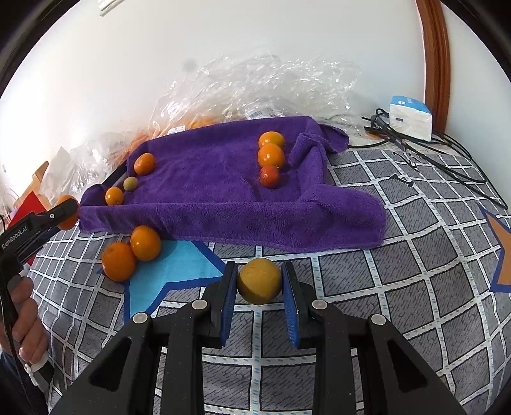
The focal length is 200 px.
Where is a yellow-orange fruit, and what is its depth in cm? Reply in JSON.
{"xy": [259, 281], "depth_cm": 10.2}
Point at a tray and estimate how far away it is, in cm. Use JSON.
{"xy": [224, 192], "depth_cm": 21.1}
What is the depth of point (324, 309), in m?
0.072
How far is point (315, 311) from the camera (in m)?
0.071
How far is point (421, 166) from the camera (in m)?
0.199
